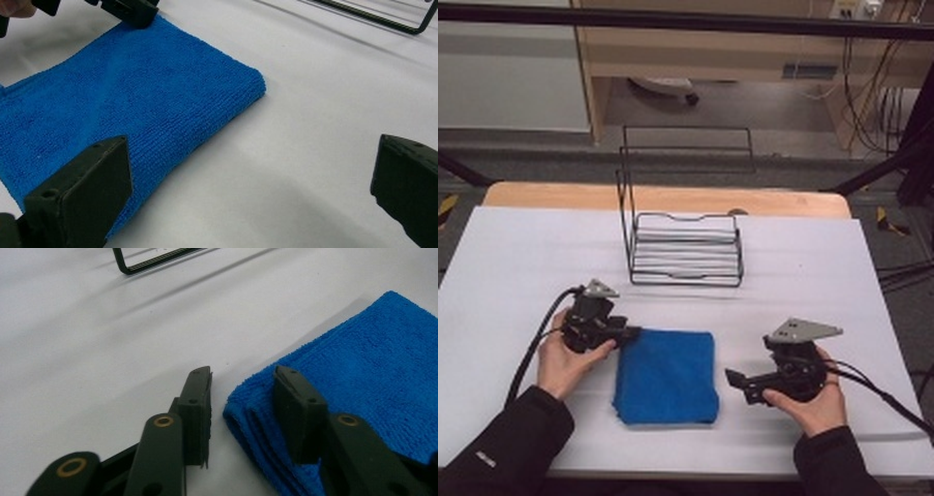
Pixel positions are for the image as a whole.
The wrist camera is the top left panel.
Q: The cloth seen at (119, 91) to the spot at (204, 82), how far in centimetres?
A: 5.8 cm
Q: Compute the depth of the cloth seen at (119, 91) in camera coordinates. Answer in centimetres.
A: 18.3 cm
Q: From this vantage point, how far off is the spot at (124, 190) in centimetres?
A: 8.6 cm
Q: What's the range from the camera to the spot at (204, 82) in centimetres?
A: 17.5 cm
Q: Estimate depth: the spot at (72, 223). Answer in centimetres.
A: 6.0 cm
